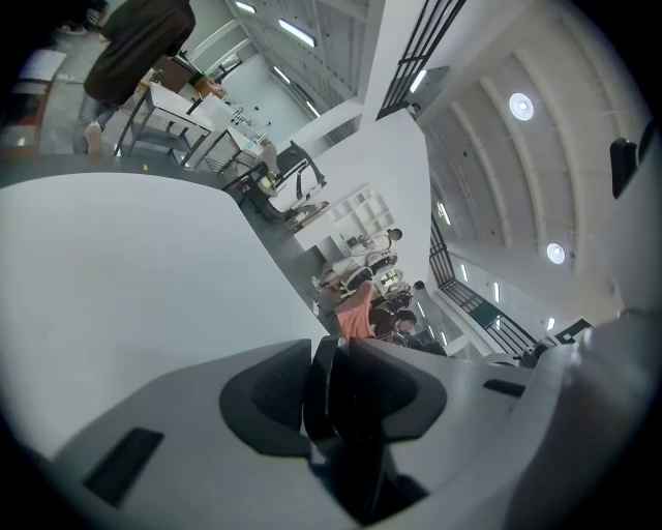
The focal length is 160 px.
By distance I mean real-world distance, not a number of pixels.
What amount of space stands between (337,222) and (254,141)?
2.17 m

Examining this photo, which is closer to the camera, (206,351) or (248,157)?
(206,351)

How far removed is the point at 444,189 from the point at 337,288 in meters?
6.83

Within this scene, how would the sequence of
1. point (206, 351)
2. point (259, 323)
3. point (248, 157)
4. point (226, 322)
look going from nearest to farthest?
point (206, 351), point (226, 322), point (259, 323), point (248, 157)

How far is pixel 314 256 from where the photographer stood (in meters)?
3.50

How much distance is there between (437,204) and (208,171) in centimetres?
908.4

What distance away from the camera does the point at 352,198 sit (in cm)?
316.8

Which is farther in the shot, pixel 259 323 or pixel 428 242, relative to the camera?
pixel 428 242

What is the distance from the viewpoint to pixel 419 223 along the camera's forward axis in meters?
3.37

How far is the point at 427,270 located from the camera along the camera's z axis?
376.6cm

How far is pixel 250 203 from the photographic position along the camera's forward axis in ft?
6.94

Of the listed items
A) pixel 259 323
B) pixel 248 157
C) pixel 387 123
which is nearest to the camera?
pixel 259 323

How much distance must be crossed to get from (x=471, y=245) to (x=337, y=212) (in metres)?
7.01

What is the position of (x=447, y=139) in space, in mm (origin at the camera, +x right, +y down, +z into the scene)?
(4382, -4476, 4069)

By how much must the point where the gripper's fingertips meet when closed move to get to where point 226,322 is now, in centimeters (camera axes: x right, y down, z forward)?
(-17.9, 5.0, 11.4)

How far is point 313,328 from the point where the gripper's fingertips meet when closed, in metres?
0.35

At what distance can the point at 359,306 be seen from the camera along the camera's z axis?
181.3 centimetres

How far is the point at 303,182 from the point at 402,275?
320.7 centimetres

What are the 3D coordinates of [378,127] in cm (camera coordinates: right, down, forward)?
(111.5, -299.1, 282.3)

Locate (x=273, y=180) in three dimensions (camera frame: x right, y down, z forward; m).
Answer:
(-0.614, -0.891, 1.589)

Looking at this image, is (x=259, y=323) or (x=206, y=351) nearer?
(x=206, y=351)

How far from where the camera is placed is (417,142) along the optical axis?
282.8 centimetres

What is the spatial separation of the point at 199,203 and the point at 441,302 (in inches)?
253.68

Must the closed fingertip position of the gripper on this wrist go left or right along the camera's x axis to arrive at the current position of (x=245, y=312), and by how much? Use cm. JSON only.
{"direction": "left", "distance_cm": 16.6}

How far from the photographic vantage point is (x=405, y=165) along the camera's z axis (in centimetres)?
301.1

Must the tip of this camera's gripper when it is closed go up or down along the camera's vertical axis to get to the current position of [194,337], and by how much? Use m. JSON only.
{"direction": "down", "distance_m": 0.056}

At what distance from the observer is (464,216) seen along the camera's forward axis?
5.57m
